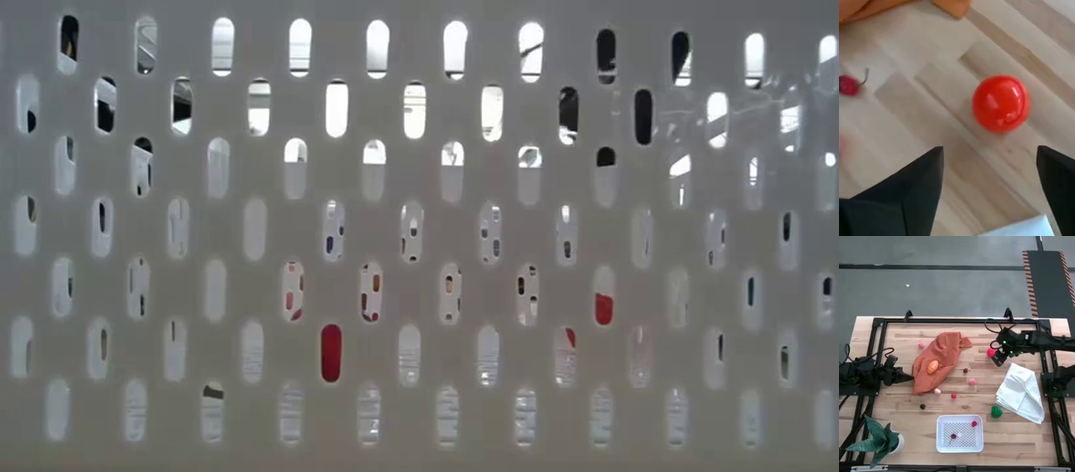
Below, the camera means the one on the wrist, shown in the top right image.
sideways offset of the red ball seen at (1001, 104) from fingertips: Right by 0.015 m.
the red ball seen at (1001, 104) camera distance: 0.189 m.
